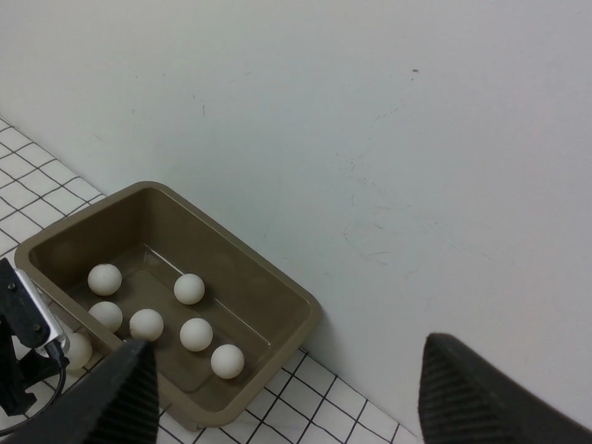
Comparing the point at x=290, y=217 and the point at x=279, y=50, the smaller distance from the camera belongs to the point at x=279, y=50.
Of the point at x=140, y=47 and the point at x=482, y=208, the one farther from the camera is the point at x=140, y=47.
The point at x=20, y=55 and the point at x=177, y=339 differ in depth, and the closer of them is the point at x=177, y=339.
The vector from the point at x=20, y=55 to the point at x=290, y=217 has a length of 47 cm.
A string stretched from the point at x=482, y=208 to the point at x=279, y=50 would measure 25 cm.
Along the camera's viewing axis, the point at x=190, y=118 is 68 cm out.
